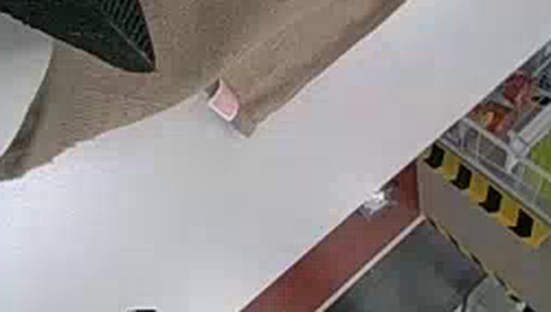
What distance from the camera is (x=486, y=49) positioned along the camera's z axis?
0.62 meters

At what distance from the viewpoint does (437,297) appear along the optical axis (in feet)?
16.71

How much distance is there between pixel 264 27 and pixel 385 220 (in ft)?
8.84

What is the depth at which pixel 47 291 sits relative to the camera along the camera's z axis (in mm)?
411

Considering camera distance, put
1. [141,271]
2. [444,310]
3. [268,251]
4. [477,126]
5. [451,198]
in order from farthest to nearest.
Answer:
[444,310] → [451,198] → [477,126] → [268,251] → [141,271]

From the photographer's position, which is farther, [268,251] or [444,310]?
[444,310]

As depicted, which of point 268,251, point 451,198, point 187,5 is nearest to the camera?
point 187,5

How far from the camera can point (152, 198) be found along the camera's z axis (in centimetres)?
42.2

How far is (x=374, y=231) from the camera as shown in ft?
9.57

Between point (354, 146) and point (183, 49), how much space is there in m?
0.28

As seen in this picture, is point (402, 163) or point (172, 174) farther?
point (402, 163)

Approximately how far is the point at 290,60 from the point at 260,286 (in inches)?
12.79

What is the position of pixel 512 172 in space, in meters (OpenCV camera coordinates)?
(1.130, 0.075, 2.138)

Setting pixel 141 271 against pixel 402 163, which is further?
pixel 402 163

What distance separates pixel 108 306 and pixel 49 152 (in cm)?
20.0

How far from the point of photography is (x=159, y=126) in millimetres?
384

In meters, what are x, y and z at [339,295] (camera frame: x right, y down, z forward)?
(0.438, 0.954, 3.183)

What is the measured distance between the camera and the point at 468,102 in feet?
2.19

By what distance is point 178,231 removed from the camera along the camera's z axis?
1.527ft

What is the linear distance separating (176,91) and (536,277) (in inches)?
97.27

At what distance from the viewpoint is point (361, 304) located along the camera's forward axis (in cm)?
355.8

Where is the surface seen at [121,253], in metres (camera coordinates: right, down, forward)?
(-0.133, 0.087, 0.438)

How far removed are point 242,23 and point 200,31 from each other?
0.03 meters
